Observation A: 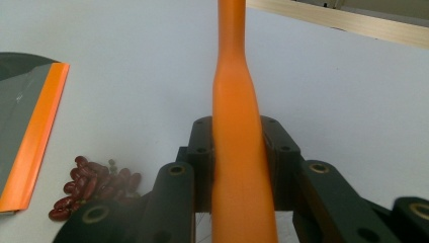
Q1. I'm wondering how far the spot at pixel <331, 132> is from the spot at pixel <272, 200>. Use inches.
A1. 5.4 in

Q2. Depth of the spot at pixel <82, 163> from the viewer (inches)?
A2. 6.8 in

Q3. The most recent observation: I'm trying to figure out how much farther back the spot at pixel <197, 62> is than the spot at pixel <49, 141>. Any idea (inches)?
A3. 2.4 in

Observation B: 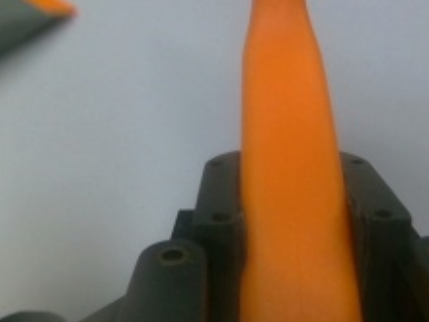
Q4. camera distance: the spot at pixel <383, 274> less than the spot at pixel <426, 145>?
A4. yes

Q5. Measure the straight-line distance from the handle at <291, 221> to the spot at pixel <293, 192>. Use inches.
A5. 0.2 in

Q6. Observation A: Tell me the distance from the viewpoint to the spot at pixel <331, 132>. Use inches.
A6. 7.3 in

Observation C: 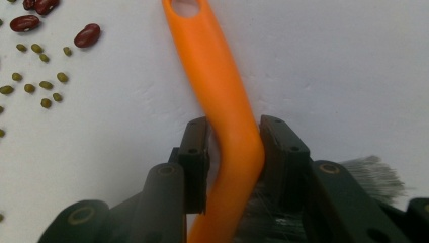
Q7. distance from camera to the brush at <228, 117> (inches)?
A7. 3.3 in

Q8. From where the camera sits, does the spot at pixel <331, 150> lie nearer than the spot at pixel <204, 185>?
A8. no

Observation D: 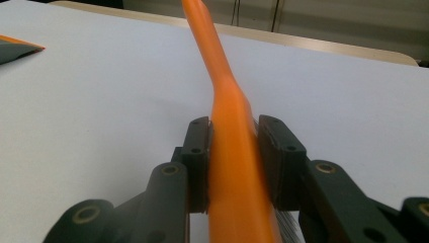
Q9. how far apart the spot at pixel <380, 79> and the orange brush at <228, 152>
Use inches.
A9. 10.6 in

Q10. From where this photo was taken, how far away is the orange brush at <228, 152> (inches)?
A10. 3.5 in

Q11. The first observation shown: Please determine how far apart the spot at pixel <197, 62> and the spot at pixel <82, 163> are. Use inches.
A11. 6.1 in

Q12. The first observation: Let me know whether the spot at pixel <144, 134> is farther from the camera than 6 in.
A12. yes

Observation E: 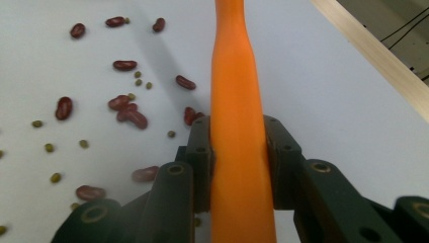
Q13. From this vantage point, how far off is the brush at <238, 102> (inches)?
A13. 3.4 in

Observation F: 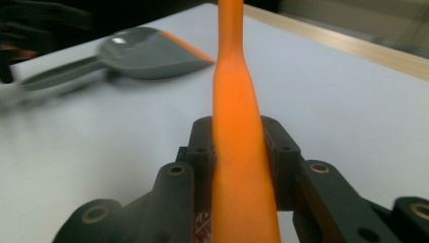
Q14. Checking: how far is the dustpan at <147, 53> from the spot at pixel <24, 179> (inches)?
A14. 10.2 in

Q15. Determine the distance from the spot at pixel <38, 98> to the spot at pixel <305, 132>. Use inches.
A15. 14.6 in

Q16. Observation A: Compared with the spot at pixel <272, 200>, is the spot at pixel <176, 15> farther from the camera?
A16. yes

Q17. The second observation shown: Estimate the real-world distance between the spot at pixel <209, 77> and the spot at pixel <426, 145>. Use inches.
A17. 4.3 in

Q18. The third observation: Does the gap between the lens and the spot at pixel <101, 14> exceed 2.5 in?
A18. yes

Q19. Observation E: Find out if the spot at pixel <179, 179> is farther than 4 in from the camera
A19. no

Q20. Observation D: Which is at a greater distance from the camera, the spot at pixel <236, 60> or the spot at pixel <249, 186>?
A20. the spot at pixel <236, 60>

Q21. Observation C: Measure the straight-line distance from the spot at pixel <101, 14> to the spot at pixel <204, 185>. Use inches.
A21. 4.6 in

